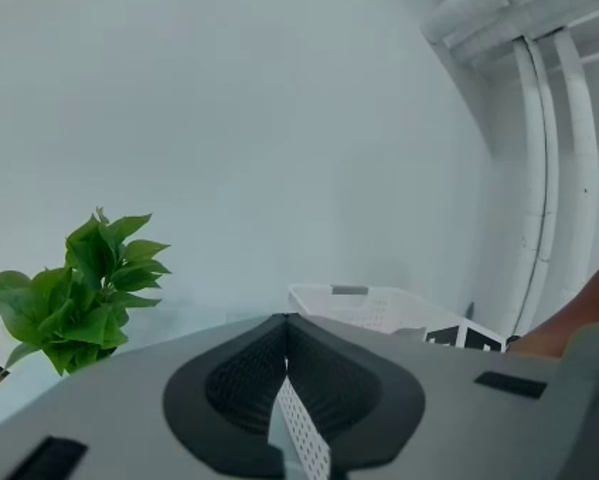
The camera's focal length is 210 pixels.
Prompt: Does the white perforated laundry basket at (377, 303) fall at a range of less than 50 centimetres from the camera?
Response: yes

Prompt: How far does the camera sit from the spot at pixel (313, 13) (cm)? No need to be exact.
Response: about 50 centimetres

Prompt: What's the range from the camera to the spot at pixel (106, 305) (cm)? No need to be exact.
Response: about 22 centimetres

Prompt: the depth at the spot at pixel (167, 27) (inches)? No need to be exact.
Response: about 15 inches

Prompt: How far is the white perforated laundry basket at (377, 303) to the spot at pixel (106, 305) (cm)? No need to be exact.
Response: about 45 centimetres

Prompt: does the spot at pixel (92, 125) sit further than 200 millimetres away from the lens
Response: yes

